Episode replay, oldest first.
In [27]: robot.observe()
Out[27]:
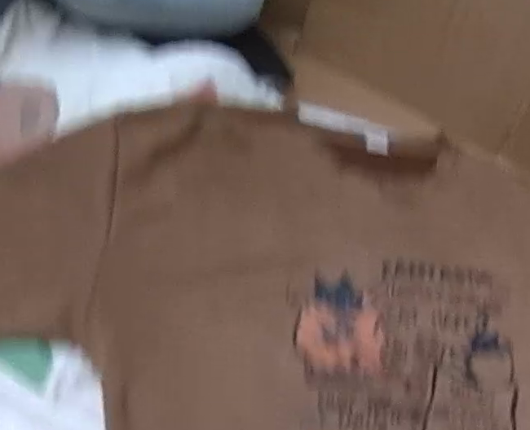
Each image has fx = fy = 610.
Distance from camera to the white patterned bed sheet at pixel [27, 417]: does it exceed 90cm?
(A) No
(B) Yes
A
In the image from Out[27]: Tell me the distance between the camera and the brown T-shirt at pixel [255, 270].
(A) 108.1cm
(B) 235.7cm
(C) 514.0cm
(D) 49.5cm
D
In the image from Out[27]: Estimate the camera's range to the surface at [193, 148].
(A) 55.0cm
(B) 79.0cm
A
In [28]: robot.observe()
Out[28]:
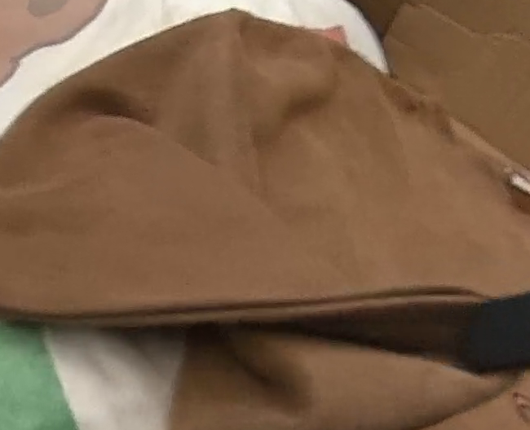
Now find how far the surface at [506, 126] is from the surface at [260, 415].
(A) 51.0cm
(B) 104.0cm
A
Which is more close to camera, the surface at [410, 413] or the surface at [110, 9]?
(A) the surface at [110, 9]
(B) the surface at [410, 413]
B
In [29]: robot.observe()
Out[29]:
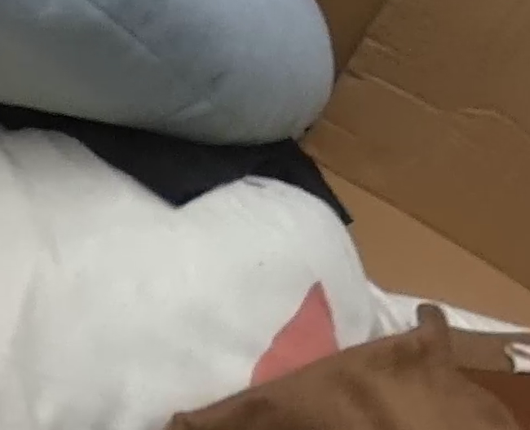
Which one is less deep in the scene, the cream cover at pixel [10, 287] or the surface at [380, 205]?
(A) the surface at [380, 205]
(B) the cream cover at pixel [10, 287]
B
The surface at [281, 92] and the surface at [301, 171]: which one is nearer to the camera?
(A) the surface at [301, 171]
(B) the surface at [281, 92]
B
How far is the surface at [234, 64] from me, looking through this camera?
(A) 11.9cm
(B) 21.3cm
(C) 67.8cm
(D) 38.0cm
B
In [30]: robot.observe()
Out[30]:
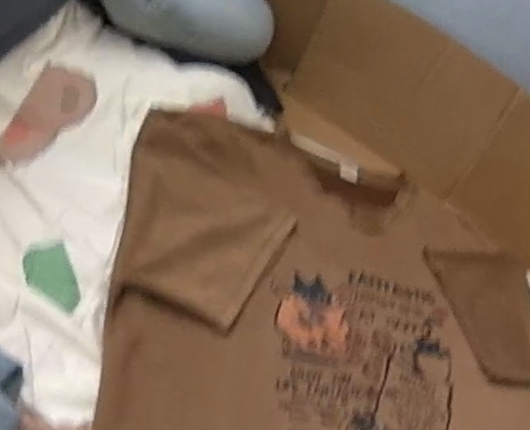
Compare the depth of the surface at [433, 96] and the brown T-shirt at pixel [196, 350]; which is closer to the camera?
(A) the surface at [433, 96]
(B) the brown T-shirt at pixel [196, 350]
B
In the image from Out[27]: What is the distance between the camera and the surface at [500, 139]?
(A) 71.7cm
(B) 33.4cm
A
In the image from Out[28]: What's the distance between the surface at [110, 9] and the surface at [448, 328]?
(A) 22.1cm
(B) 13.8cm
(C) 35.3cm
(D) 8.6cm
A
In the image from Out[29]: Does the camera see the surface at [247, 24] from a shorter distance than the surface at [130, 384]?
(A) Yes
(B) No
B
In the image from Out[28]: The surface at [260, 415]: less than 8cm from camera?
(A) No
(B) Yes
A
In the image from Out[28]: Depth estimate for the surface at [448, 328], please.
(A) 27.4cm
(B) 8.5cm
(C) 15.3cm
C
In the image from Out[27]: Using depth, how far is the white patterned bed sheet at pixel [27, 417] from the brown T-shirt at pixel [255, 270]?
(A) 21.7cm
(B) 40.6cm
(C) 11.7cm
A
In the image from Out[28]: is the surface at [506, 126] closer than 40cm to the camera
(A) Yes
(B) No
B
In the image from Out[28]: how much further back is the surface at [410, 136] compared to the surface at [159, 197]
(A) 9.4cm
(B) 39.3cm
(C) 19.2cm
C
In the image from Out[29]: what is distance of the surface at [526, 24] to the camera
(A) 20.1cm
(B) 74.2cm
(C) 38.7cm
C
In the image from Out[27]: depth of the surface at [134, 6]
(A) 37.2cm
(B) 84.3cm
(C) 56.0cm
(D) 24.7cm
C
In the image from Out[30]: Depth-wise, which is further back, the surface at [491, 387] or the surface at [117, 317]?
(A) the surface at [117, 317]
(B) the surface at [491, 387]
B
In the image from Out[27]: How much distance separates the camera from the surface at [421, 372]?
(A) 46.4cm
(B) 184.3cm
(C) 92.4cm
A
